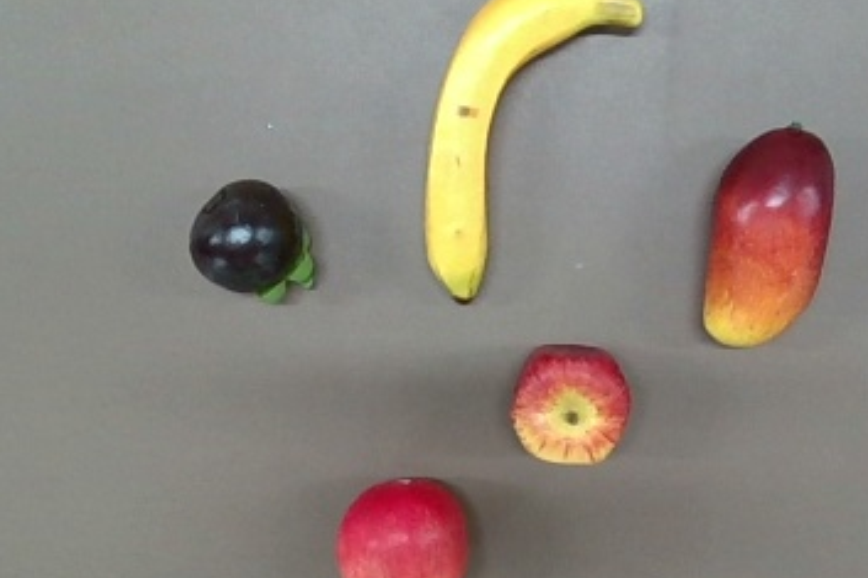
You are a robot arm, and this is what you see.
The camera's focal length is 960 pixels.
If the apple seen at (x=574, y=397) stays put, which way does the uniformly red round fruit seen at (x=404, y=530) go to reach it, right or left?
Right.
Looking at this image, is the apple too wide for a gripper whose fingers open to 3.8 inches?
Nope.
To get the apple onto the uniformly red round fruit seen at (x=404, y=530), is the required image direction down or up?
Down.
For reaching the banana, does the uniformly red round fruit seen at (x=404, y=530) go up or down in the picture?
Up.
